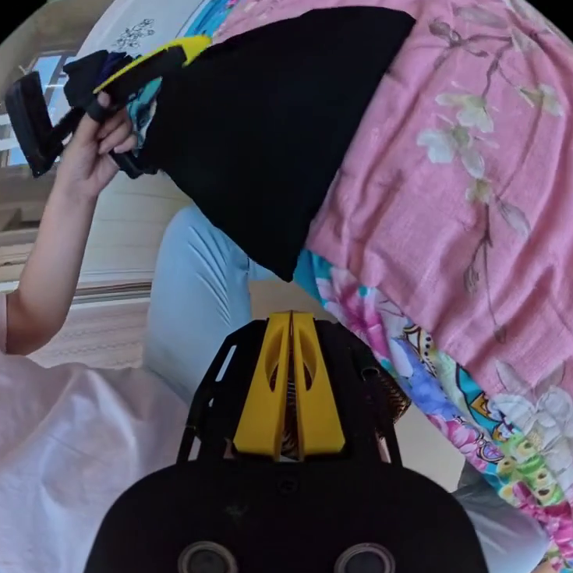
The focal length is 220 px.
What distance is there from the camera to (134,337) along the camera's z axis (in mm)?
1147

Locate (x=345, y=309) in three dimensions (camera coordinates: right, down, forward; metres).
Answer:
(0.059, 0.022, 0.214)

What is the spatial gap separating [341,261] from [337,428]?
13.9cm

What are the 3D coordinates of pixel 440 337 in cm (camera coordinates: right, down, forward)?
(10.4, 3.2, 12.4)

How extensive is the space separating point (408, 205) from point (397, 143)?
0.155ft

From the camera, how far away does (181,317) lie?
0.318 meters

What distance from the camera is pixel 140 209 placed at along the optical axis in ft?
3.846

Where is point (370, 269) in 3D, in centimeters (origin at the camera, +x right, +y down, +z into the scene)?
(6.2, -1.3, 15.5)

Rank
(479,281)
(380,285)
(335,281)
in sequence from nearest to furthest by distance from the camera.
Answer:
(479,281) → (380,285) → (335,281)

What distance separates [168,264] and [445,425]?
1.553ft

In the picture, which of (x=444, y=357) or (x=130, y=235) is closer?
(x=444, y=357)

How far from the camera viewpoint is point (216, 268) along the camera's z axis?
0.361m

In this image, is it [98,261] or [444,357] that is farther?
[98,261]

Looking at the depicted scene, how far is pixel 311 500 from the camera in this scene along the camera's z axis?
0.035 m

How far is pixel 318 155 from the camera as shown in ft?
0.533

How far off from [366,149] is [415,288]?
10.8 cm

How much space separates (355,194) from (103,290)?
1749 millimetres

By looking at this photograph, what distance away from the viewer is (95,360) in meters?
0.925

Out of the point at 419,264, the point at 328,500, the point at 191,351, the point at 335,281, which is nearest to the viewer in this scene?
the point at 328,500

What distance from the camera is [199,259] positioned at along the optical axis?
356 millimetres

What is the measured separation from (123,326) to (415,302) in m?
1.562

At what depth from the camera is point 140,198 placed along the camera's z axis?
1136mm

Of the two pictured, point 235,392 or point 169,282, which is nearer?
point 235,392
